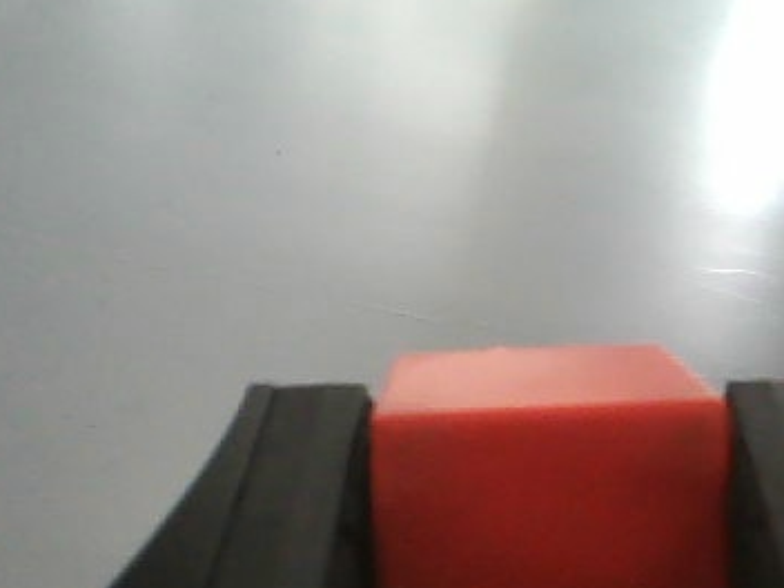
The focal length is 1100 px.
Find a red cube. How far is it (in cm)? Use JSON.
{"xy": [553, 544], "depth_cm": 9.8}
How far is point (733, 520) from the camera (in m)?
0.098
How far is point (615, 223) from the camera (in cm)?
209.6
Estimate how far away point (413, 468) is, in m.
0.097
